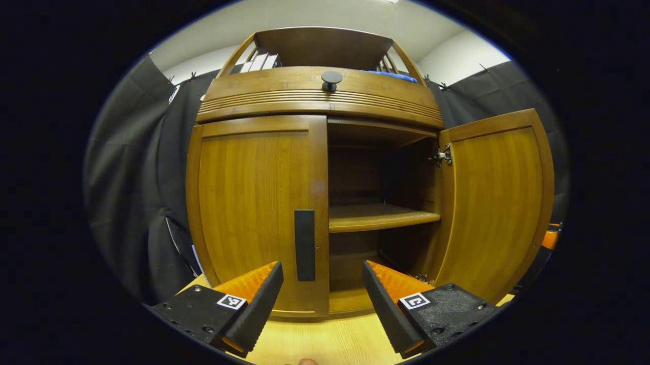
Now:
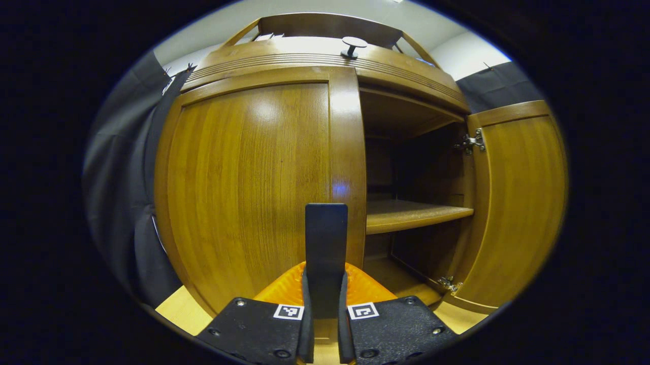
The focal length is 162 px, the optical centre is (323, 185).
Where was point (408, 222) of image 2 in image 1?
[372, 225]
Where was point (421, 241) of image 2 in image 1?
[402, 241]
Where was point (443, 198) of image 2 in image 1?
[418, 204]
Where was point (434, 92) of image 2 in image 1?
[405, 114]
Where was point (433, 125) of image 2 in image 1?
[411, 140]
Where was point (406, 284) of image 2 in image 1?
hidden
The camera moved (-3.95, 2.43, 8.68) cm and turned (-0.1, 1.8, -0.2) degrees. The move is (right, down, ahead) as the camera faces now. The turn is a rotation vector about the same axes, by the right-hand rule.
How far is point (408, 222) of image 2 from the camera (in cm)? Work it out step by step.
Match in image 1: (372, 225)
Lens distortion: too large to triangulate
Depth ≈ 21.3 cm
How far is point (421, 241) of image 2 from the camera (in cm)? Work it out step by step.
Match in image 1: (402, 241)
Lens distortion: too large to triangulate
Depth ≈ 39.5 cm
